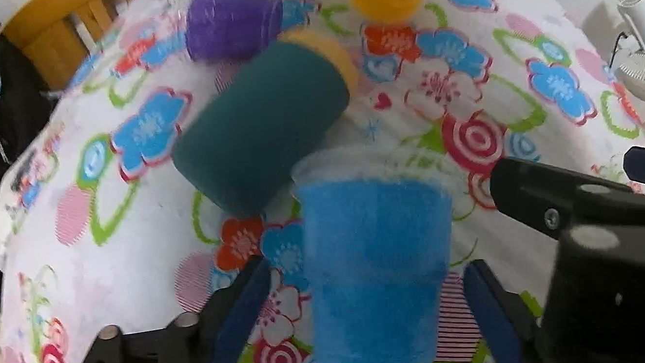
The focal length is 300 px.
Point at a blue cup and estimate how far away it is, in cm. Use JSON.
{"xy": [374, 269], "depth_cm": 9.8}
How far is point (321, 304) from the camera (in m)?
0.105
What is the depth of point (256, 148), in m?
0.141
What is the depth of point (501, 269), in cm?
15.8
